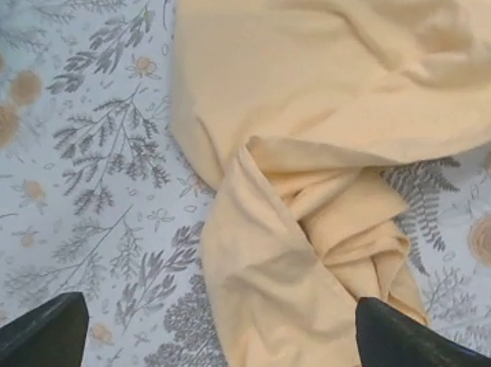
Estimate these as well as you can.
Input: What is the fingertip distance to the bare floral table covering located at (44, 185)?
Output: The fingertips are 33.7 centimetres from the bare floral table covering located at (44, 185).
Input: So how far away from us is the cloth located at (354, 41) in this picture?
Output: It's roughly 40.8 centimetres from the lens.
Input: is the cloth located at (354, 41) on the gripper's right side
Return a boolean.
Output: true
